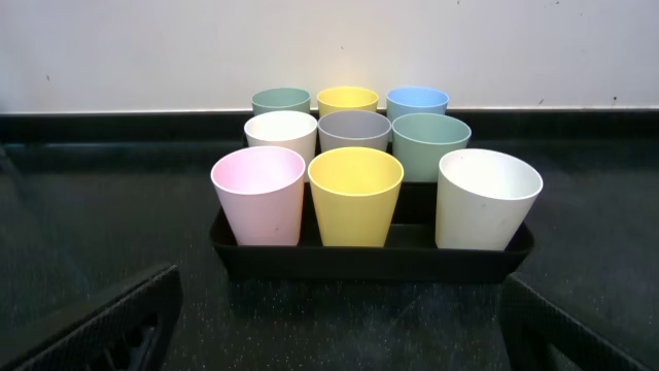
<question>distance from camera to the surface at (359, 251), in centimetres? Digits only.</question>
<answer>26</answer>
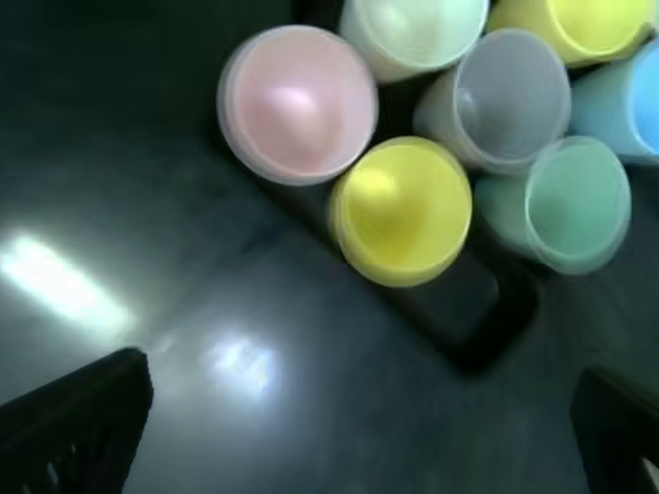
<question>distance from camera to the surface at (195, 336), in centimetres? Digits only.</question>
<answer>31</answer>
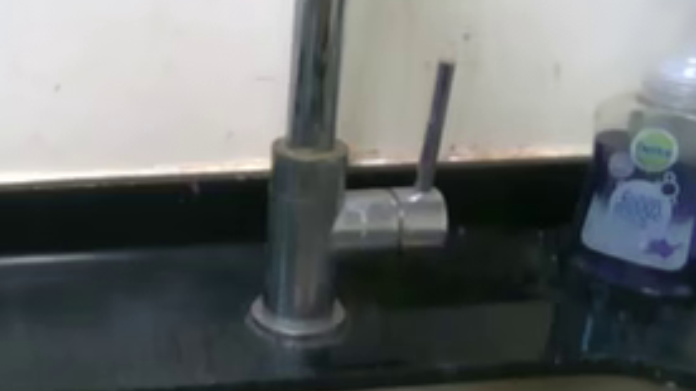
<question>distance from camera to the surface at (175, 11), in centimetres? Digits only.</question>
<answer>47</answer>
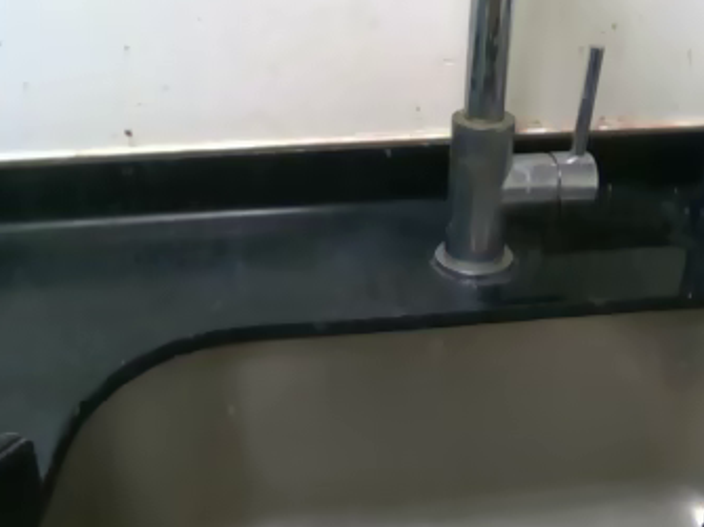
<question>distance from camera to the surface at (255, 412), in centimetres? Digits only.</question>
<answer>41</answer>
